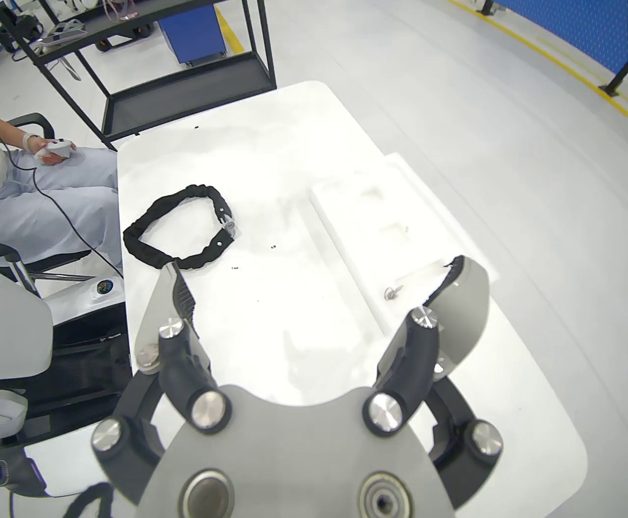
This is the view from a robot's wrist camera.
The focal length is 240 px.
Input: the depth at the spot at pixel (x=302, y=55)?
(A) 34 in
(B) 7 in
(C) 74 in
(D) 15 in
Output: C
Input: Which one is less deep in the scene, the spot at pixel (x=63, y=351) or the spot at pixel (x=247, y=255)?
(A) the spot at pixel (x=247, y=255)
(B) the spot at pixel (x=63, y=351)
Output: A
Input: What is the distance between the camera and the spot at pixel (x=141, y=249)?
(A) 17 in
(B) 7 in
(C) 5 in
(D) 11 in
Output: A
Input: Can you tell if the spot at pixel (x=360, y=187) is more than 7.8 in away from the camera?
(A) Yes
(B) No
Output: A
